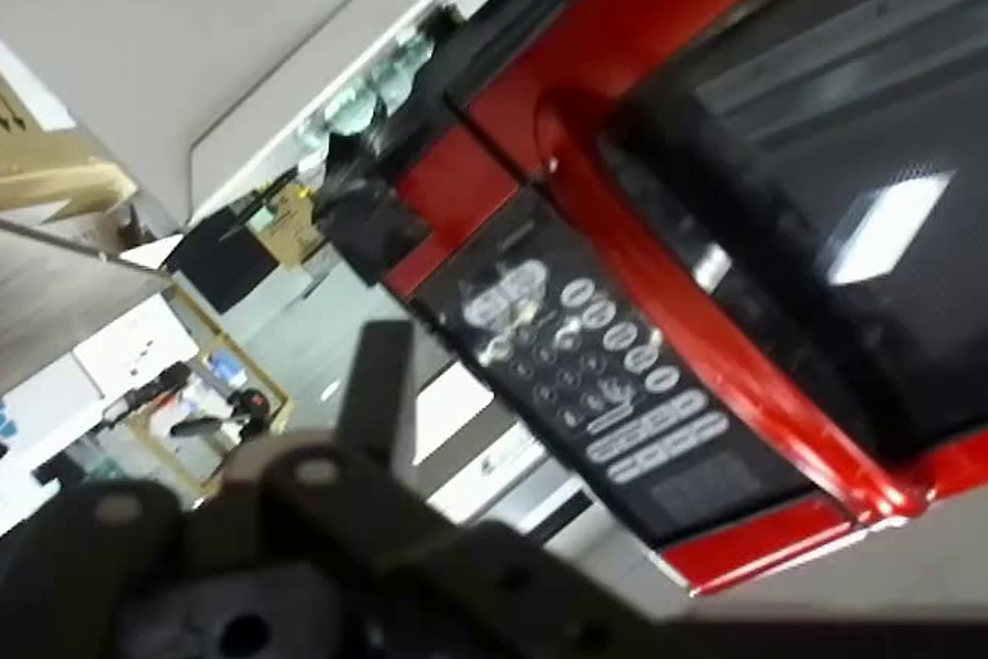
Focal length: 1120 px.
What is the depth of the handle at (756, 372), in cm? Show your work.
True size ≈ 20.7 cm
Edges: (538, 108), (876, 517)
Apparent size = √((876 − 538)² + (517 − 108)²) = 531 px
Distance = focal length × true size / apparent size = 1120 × 20.7 / 531 = 43.7 cm
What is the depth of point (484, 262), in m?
0.47
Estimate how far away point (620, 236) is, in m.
0.40
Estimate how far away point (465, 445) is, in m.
4.74
